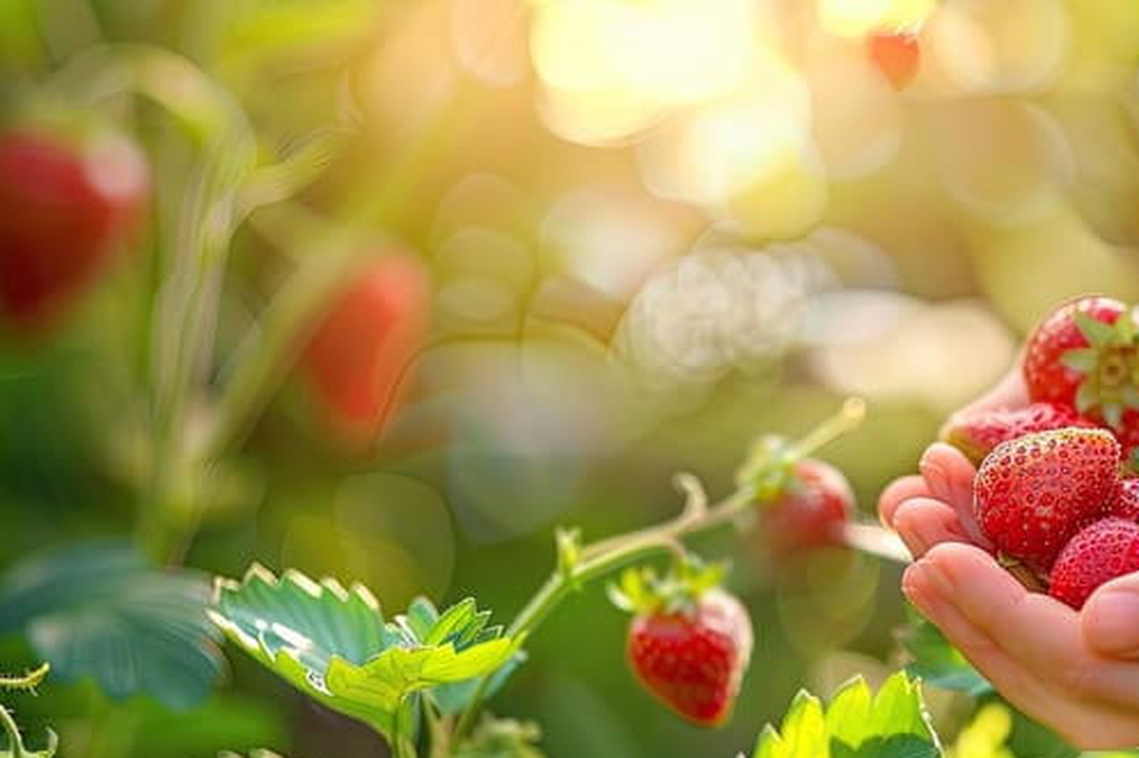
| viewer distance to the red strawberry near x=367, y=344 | 70 cm. |
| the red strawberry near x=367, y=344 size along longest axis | 4 cm. |
